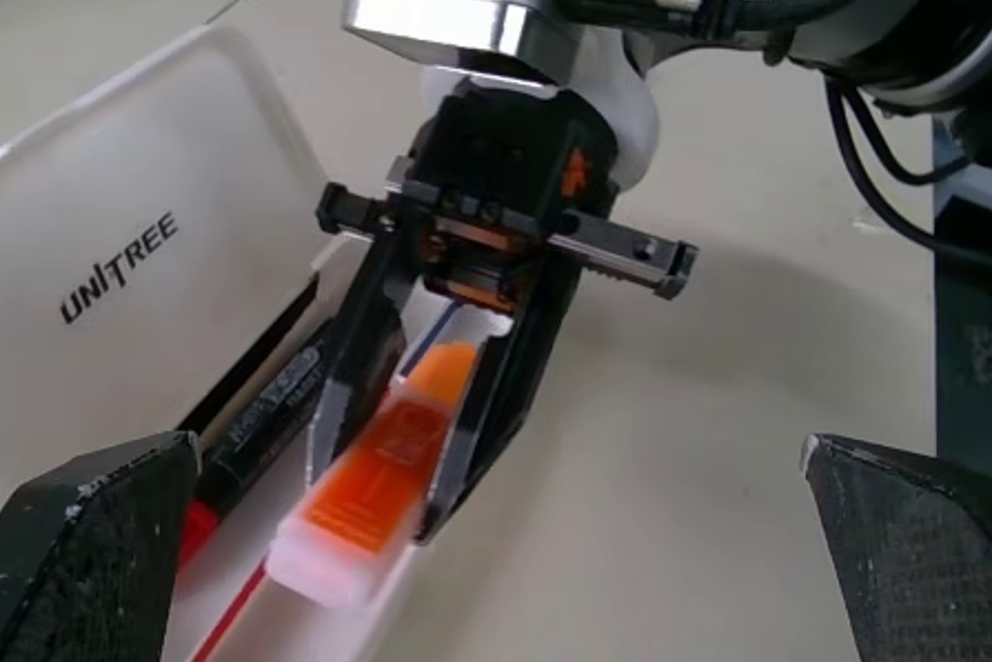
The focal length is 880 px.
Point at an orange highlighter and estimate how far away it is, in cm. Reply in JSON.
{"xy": [353, 527], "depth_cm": 21.0}
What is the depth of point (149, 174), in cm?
27.1
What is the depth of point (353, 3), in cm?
18.4
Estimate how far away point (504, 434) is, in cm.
22.1
